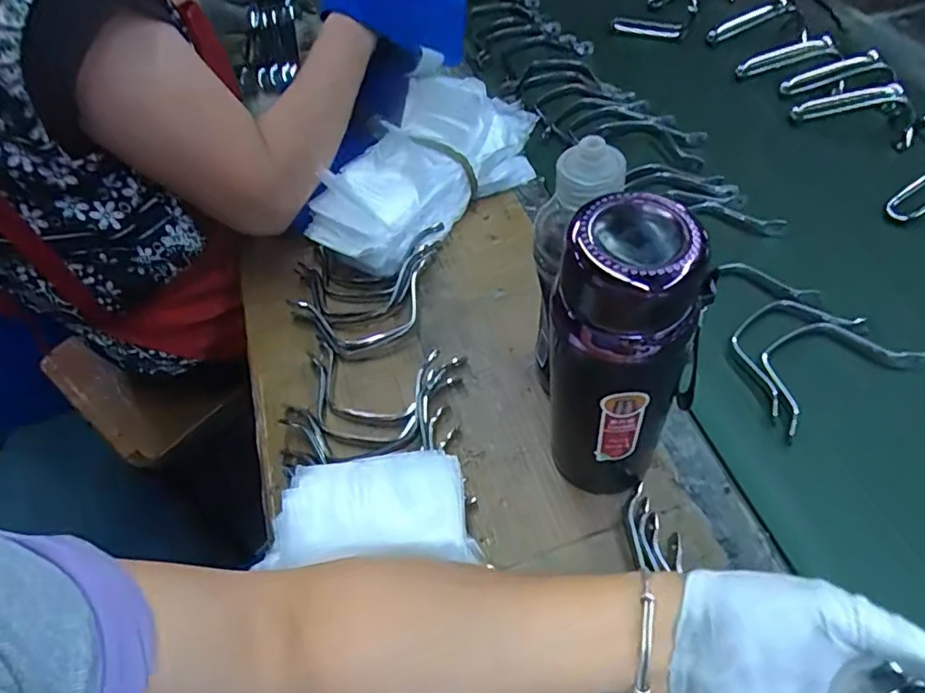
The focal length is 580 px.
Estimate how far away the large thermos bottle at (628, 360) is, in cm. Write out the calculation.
Edge pixels: (646, 192), (597, 494)
Physical size ≈ 19.1 cm
Apparent size = sqrt((646 - 597)^2 + (494 - 192)^2) = 306 px
Distance = focal length * physical size / apparent size = 580 * 19.1 / 306 = 36.2 cm
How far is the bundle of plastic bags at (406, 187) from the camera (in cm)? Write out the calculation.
Edge pixels: (499, 99), (348, 261)
Physical size ≈ 23.6 cm
Apparent size = sqrt((499 - 348)^2 + (261 - 99)^2) = 221 px
Distance = focal length * physical size / apparent size = 580 * 23.6 / 221 = 61.9 cm
